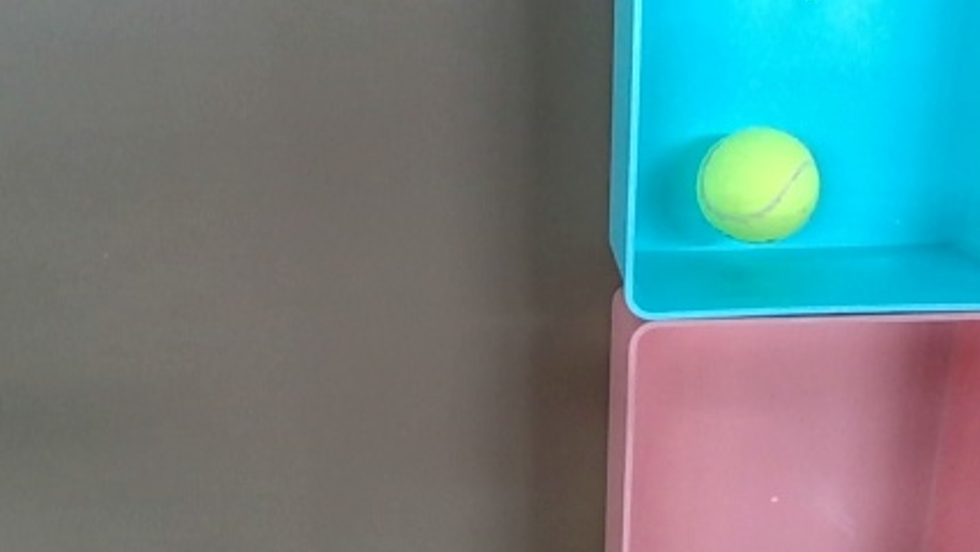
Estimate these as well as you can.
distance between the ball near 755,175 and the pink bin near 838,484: 9.5 inches
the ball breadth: 2.5 inches
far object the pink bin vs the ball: the pink bin
